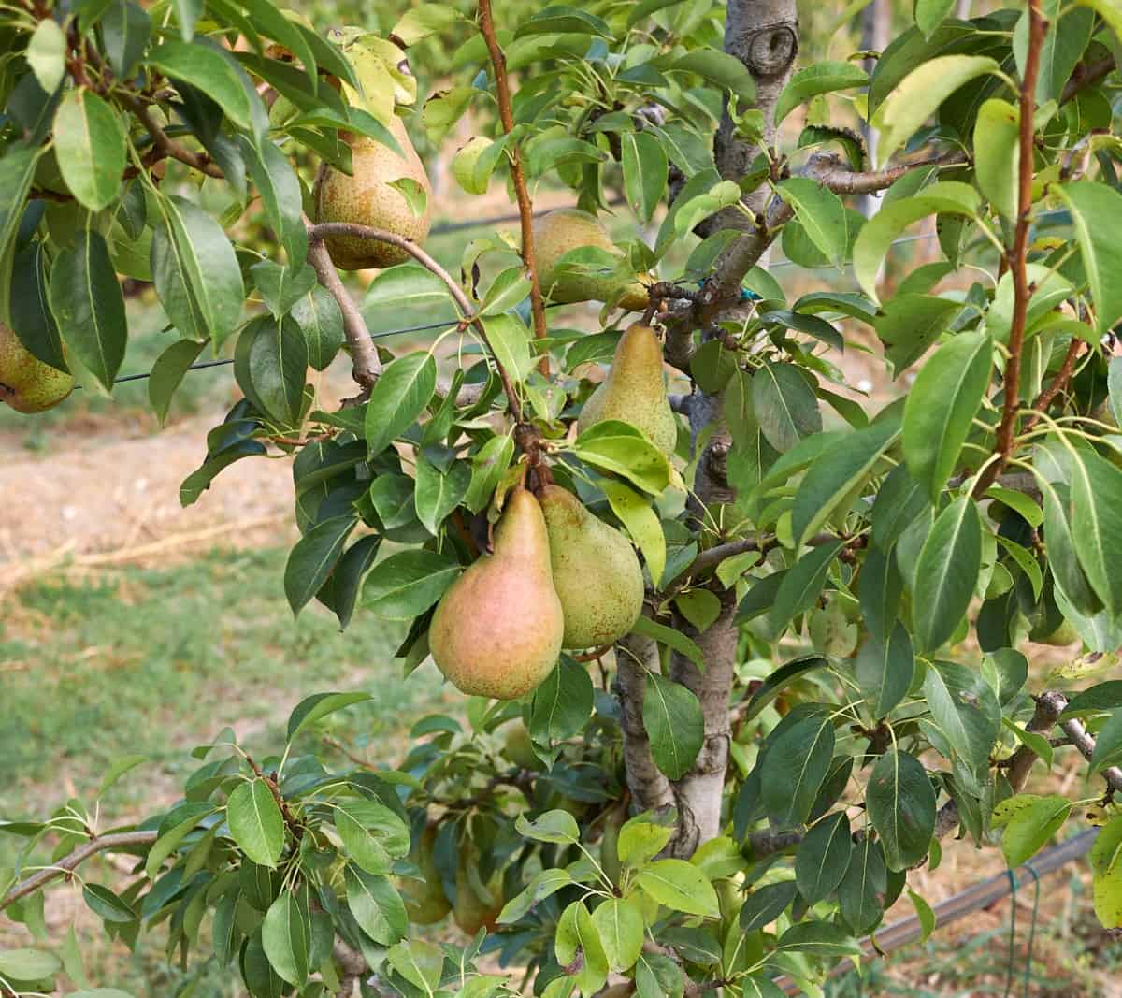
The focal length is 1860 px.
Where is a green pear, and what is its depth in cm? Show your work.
Position in the image: (503, 611)
Edge pixels: (481, 694), (532, 494)
Size in the image = sqrt((532 - 481)**2 + (694 - 494)**2) = 206 px
True size ~ 10.9 cm
Distance = focal length * true size / size in the image = 1860 * 10.9 / 206 = 98.4 cm
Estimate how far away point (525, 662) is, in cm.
97.4
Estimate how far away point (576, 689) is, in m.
1.106
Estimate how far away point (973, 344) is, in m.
0.822
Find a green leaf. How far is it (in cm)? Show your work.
Position in the image: (946, 409)
Edge pixels: (919, 481), (970, 332)
Size in the image = sqrt((970 - 919)**2 + (481 - 332)**2) = 157 px
True size ~ 6.9 cm
Distance = focal length * true size / size in the image = 1860 * 6.9 / 157 = 81.7 cm
